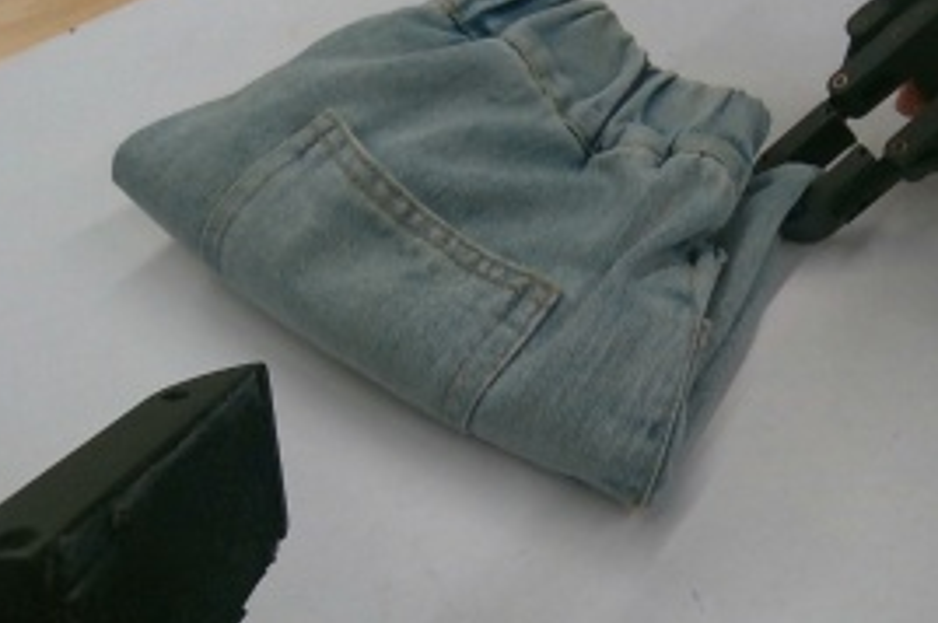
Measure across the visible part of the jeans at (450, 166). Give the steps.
Real span: about 17.0 cm
Opposite edges: (293, 64), (741, 357)
Span in the image = sqrt((741 - 293)^2 + (357 - 64)^2) = 535 px
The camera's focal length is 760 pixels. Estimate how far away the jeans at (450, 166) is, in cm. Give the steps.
Depth = focal length * real span / span in the image = 760 * 17.0 / 535 = 24.1 cm
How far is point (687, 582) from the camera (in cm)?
20.5
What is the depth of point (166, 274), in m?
0.262
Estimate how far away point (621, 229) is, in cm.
22.4
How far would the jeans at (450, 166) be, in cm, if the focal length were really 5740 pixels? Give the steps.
Depth = focal length * real span / span in the image = 5740 * 17.0 / 535 = 182.4 cm
